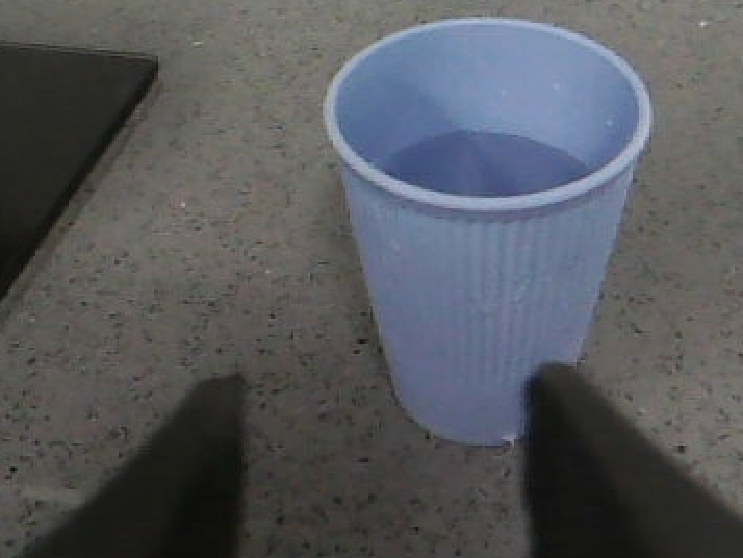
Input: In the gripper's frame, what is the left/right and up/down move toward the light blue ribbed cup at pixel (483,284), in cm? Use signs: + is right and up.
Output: [2.3, -4.2]
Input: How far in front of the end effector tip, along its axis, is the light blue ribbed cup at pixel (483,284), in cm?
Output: 12.2
